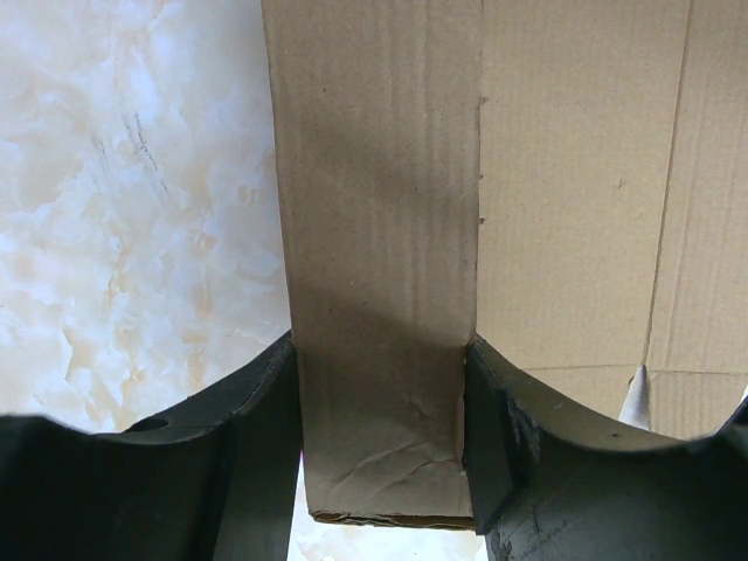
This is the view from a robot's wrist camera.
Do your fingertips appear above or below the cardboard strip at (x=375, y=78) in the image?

below

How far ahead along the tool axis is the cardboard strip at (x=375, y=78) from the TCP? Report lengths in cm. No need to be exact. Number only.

2

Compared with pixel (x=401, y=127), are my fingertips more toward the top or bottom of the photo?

bottom

